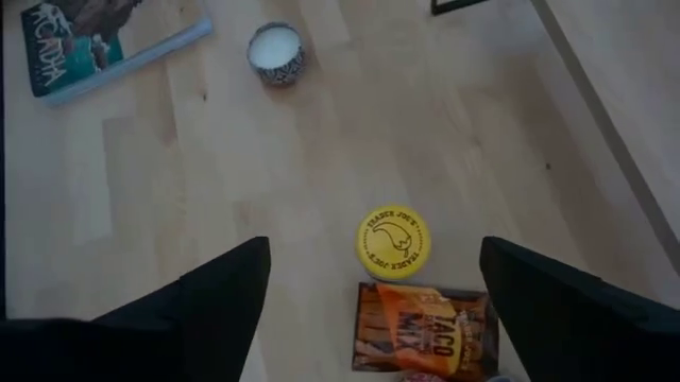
depth of pixel [563, 174]

~327 mm

I'm trying to figure out if the yellow black-lidded jar at [393, 242] or pixel [90, 275] is closer to the camera. Which?

the yellow black-lidded jar at [393, 242]

i need the depth for pixel [118, 294]

~339 mm

I need the depth offset of pixel [447, 80] relative to pixel [605, 52], please.

~163 mm

Please report the distance between the lens and the orange packet at [426, 328].

~294 mm

